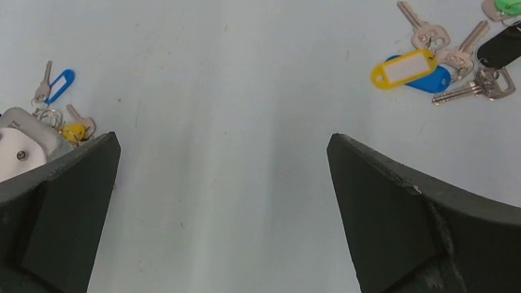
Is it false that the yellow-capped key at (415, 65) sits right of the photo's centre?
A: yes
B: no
B
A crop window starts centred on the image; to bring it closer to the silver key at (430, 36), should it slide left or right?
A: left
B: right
B
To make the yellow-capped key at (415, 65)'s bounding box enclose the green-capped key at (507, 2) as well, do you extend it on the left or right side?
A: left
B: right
B
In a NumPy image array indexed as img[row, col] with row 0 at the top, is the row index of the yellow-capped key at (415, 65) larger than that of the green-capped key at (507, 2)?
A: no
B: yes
B
